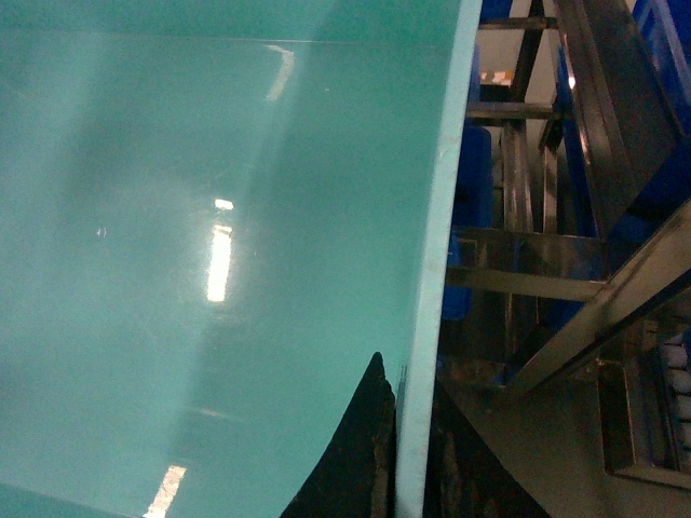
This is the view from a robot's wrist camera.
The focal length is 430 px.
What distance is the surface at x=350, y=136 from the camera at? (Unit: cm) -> 19.0 centimetres.
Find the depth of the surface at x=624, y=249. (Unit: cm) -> 31.6 centimetres.
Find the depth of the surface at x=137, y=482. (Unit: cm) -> 17.4 centimetres.
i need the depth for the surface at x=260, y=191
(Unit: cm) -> 19.2 centimetres.
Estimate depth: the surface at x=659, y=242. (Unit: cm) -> 27.2 centimetres.
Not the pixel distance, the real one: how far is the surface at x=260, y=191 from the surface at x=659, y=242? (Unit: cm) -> 24.8 centimetres.
